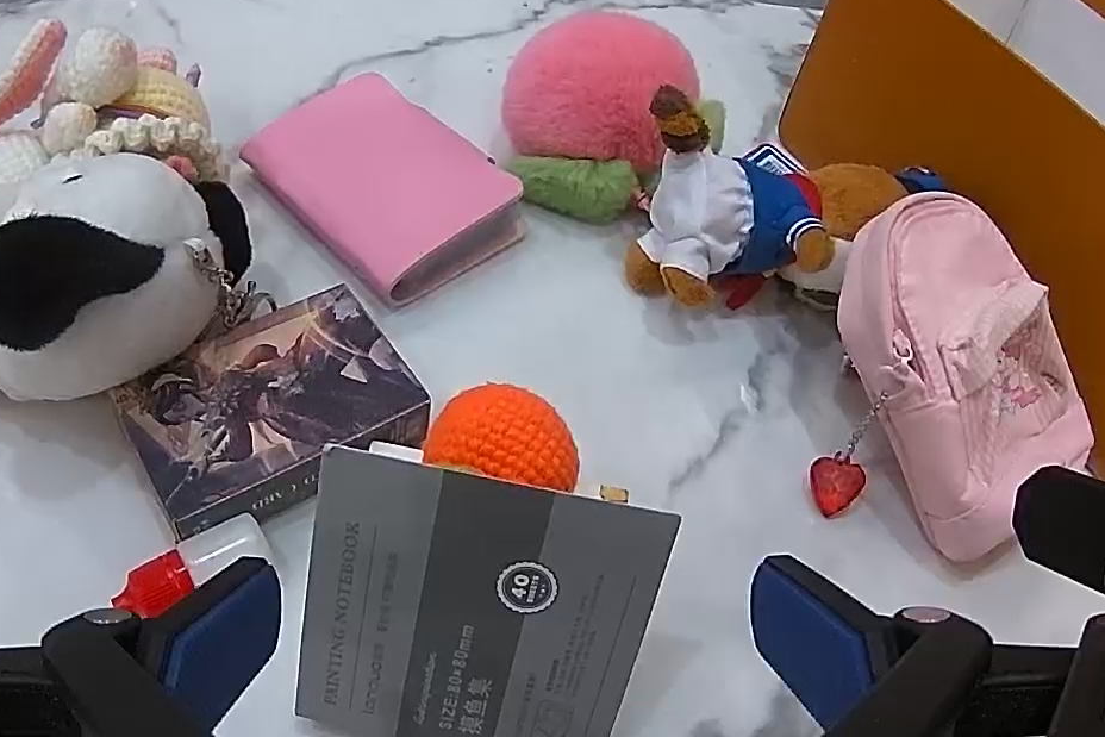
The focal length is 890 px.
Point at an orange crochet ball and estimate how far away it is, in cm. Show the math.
Location: (505, 432)
Opposite edges: (436, 417), (575, 446)
Size in pixels = √((575 - 436)² + (446 - 417)²) = 142 px
True size ≈ 3.7 cm
Distance from the camera = focal length × true size / size in pixels = 890 × 3.7 / 142 = 23.2 cm
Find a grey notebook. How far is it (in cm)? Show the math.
Location: (472, 616)
Opposite edges: (308, 583), (637, 650)
Size in pixels = √((637 - 308)² + (650 - 583)²) = 336 px
True size ≈ 7.9 cm
Distance from the camera = focal length × true size / size in pixels = 890 × 7.9 / 336 = 20.9 cm
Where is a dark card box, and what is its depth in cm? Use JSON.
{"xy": [233, 422], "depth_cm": 25.5}
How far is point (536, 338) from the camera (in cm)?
32.5
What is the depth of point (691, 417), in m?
0.313
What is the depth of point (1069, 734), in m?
0.065
